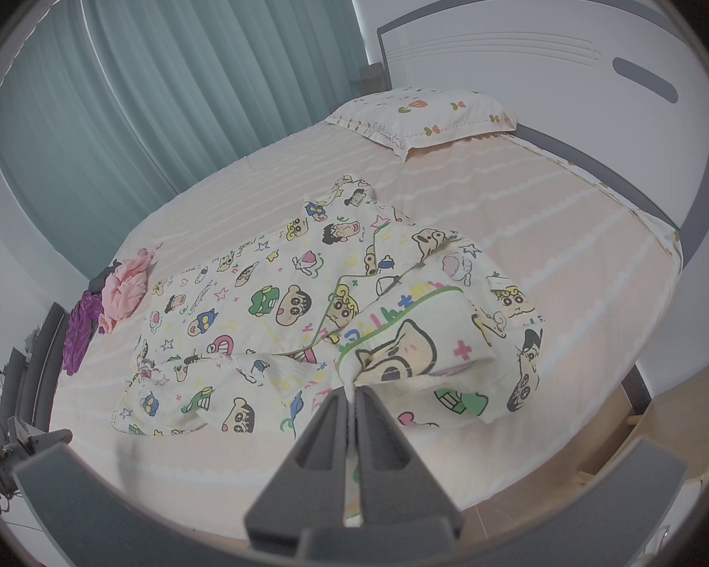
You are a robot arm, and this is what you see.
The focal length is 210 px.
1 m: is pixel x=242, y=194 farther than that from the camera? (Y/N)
N
